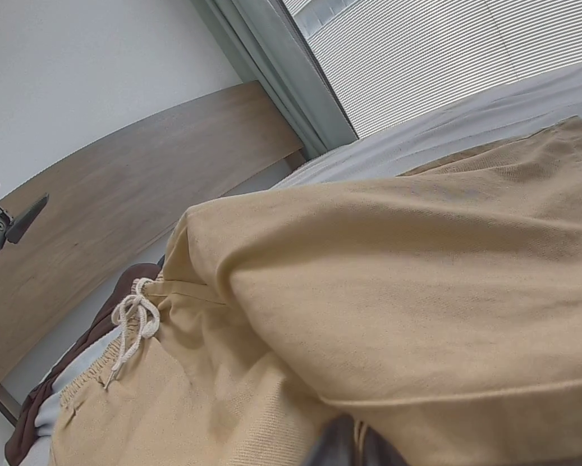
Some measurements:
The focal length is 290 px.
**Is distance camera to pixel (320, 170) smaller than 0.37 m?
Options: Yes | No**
No

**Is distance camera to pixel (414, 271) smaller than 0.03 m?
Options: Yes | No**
No

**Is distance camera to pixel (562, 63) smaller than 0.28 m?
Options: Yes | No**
No

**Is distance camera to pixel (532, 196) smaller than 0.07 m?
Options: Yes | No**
No

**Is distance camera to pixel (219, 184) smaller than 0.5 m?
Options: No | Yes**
No

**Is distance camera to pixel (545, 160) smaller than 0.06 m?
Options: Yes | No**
No

